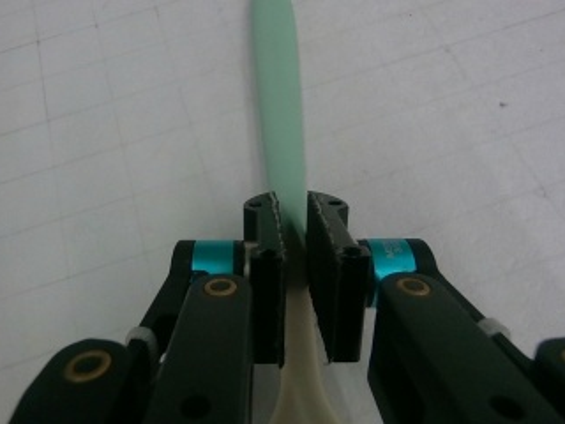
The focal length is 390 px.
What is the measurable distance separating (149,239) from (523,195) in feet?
0.365

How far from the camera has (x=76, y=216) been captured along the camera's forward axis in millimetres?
114

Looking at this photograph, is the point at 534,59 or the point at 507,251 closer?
the point at 507,251

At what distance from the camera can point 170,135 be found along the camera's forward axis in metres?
0.124

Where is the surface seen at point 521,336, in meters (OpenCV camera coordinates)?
(0.061, 0.032, 0.103)

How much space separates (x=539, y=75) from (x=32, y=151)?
17.2cm

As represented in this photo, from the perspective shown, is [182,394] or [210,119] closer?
[182,394]

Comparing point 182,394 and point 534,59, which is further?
point 534,59

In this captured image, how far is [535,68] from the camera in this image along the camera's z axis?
136 millimetres

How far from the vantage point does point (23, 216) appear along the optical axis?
11.3 cm

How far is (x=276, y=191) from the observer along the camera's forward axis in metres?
0.106

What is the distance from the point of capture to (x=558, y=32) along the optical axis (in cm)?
14.1

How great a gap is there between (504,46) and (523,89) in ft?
0.060

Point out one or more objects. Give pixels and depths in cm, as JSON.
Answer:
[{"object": "green handle", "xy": [279, 106], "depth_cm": 12.8}]

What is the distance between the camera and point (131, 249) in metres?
0.110

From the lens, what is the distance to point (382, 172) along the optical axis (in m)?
0.120

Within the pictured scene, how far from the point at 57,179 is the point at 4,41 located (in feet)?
0.228

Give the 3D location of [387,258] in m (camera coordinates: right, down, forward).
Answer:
(0.021, 0.010, 0.080)
